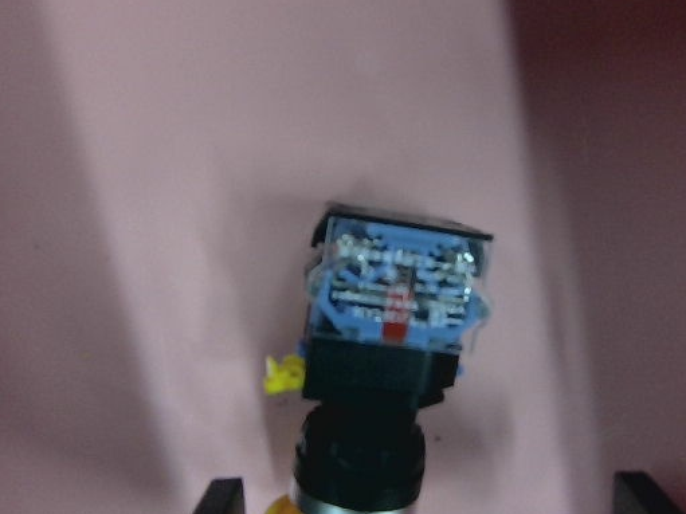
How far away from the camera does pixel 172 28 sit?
5.36 inches

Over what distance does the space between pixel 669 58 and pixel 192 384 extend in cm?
13.7

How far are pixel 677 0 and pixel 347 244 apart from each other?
96 mm

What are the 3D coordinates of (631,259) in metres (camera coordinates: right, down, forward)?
(0.072, 0.001, 0.152)

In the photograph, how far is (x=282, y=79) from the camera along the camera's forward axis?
13.9cm

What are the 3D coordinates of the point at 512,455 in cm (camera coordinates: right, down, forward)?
(4.5, 5.3, 16.2)

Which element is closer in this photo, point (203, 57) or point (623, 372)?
point (203, 57)

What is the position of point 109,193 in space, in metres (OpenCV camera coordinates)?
(-0.052, -0.014, 0.143)

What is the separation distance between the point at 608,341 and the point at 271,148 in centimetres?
9.7

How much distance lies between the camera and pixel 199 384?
0.503 feet

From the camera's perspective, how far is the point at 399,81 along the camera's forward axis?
14.0 cm

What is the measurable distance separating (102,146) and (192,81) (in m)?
0.025

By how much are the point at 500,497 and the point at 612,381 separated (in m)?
0.043

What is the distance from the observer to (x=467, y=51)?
0.139 metres

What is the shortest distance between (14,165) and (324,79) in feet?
0.231

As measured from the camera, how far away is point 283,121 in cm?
14.1

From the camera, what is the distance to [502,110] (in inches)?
5.61

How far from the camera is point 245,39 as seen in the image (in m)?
0.137

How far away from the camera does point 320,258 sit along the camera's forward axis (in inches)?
5.28

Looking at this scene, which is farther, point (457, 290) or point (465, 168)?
point (465, 168)
